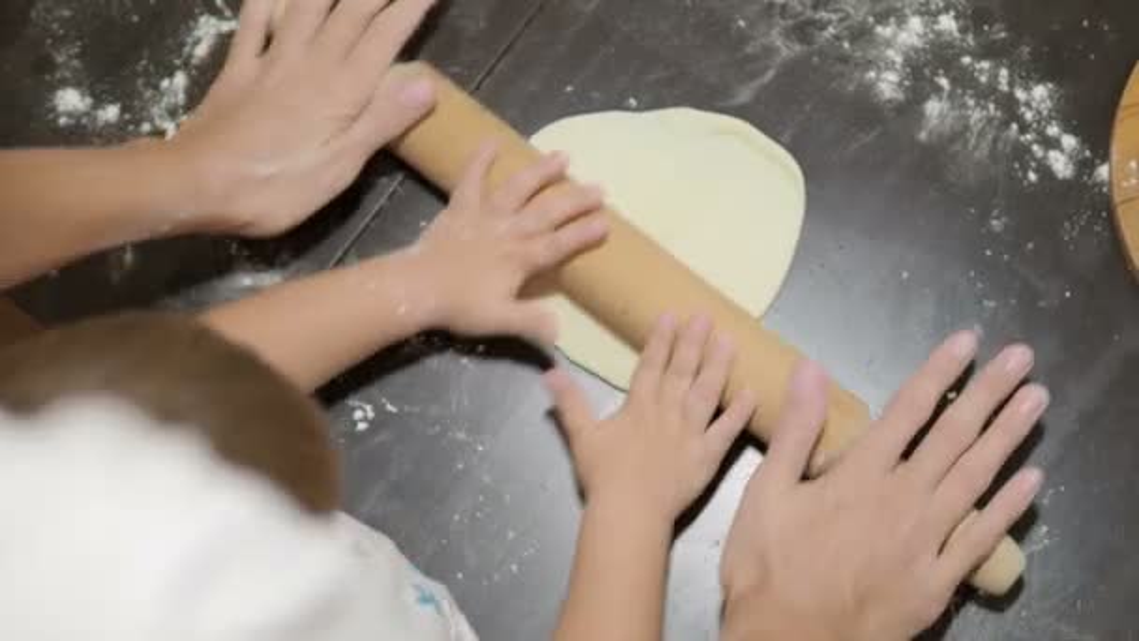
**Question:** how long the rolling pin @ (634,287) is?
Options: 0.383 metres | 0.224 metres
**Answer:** 0.383 metres

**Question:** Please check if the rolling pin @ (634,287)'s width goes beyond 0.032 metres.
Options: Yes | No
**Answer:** Yes

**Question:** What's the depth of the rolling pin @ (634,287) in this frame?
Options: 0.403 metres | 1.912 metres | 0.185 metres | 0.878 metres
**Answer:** 0.878 metres

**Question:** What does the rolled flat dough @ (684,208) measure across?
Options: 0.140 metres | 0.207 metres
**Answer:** 0.140 metres

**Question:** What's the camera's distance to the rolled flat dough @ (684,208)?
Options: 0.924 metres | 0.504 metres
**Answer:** 0.924 metres

